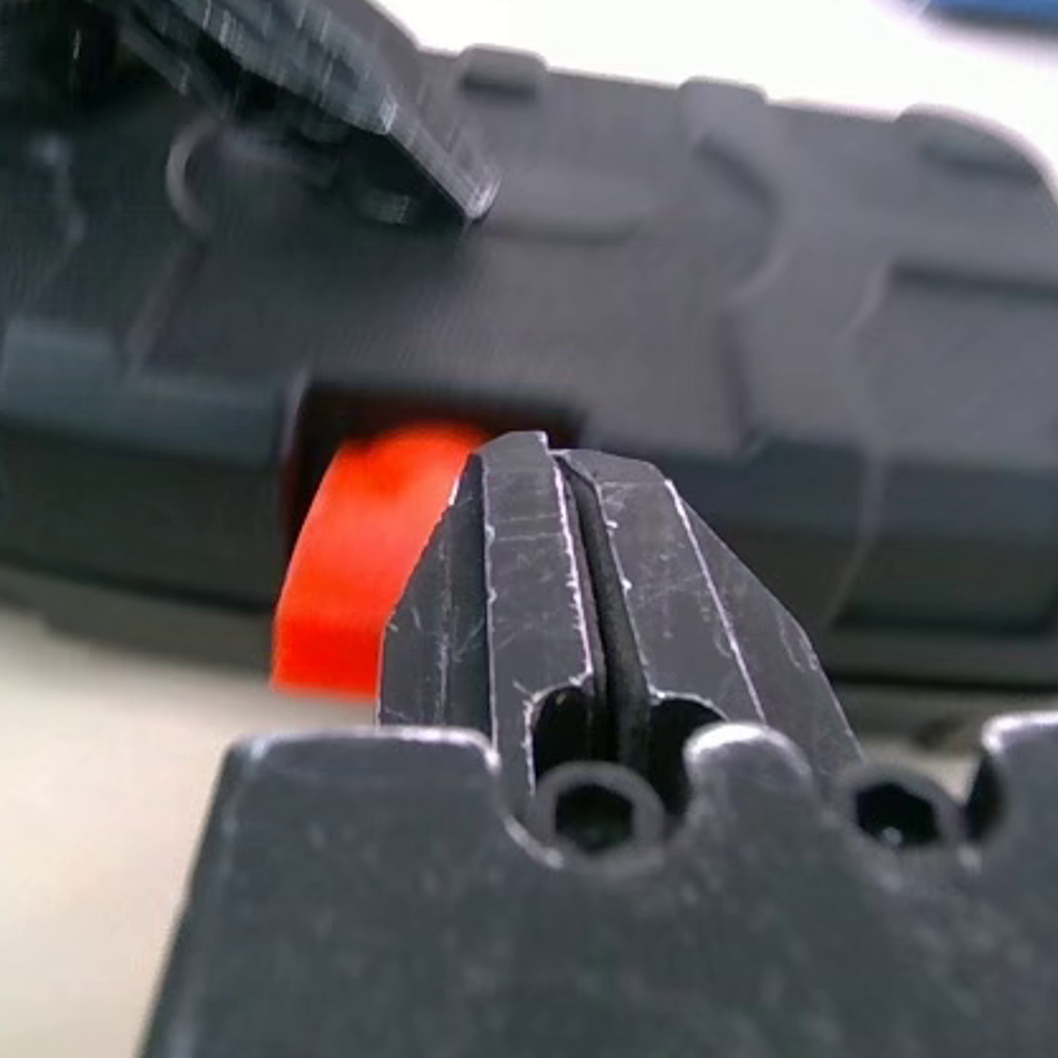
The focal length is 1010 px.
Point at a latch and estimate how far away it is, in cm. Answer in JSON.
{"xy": [353, 561], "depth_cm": 11.3}
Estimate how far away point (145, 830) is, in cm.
14.7
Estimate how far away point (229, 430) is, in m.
0.125
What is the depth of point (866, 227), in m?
0.171
